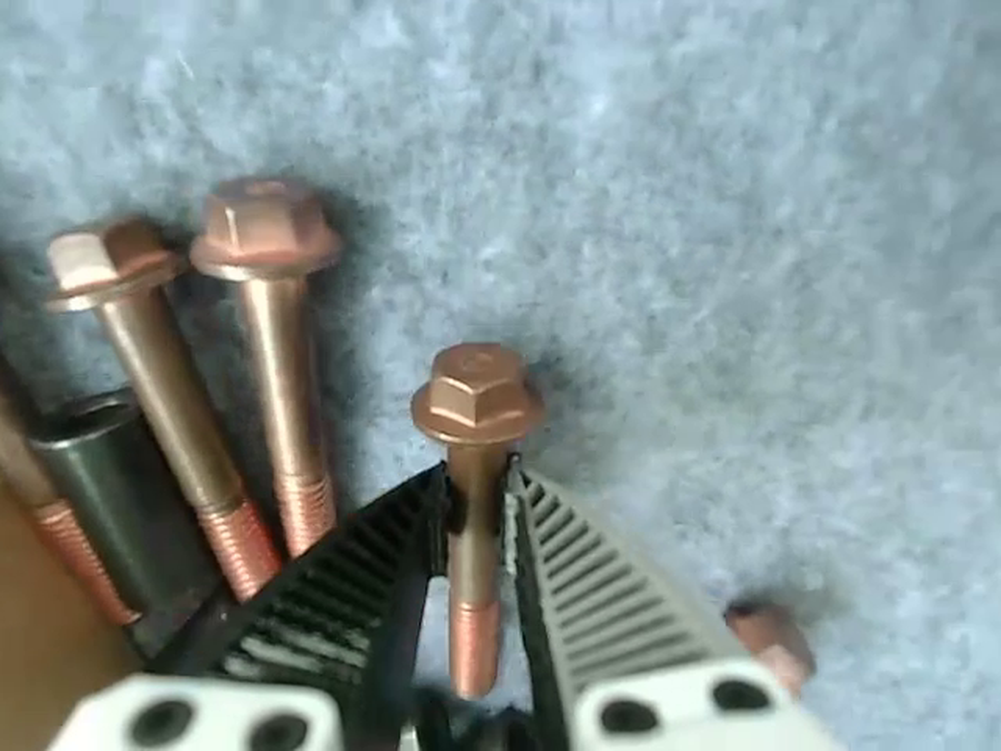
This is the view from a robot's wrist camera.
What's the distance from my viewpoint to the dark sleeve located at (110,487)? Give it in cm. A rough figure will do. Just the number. 12
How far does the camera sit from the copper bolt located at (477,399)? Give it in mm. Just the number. 102
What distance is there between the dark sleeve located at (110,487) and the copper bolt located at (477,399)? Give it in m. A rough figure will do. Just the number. 0.06
